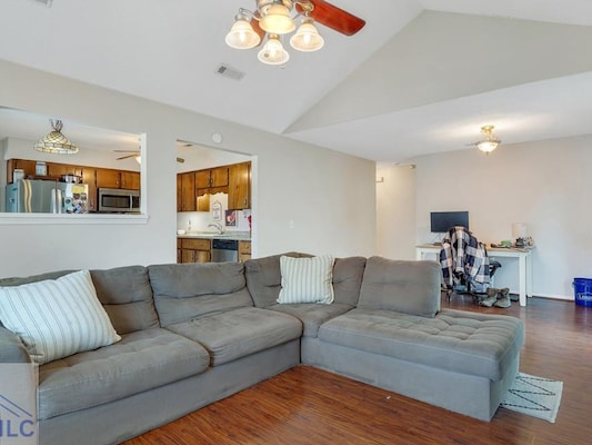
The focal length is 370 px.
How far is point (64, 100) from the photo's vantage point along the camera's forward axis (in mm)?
3312

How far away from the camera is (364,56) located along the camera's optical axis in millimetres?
4383

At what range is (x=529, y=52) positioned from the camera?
3373 mm

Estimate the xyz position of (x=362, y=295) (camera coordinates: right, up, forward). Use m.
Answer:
(0.60, -0.66, 3.29)

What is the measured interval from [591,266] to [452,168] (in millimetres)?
2533

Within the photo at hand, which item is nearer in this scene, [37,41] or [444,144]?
[37,41]

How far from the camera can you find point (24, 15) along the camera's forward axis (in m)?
2.72

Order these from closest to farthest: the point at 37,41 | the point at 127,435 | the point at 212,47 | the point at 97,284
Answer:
the point at 127,435 < the point at 97,284 < the point at 37,41 < the point at 212,47

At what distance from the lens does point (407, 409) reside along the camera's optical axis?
2278 millimetres

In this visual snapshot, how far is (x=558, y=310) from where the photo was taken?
15.9 feet

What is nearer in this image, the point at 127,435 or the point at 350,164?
the point at 127,435

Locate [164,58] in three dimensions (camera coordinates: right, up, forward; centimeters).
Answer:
(-125, 156, 349)

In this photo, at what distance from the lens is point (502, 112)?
4.27 meters

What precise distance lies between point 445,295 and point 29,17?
244 inches

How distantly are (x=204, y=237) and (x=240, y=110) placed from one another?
2.48m

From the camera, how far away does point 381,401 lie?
2.38 m

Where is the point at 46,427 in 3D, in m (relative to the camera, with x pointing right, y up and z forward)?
(-1.13, -0.93, 1.63)

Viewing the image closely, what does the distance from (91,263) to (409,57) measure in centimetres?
398

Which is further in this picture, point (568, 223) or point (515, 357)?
point (568, 223)

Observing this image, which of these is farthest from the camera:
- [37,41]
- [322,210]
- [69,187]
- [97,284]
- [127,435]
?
[322,210]

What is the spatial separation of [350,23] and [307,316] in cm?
215

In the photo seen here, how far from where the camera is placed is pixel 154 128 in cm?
395

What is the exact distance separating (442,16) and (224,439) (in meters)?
4.30
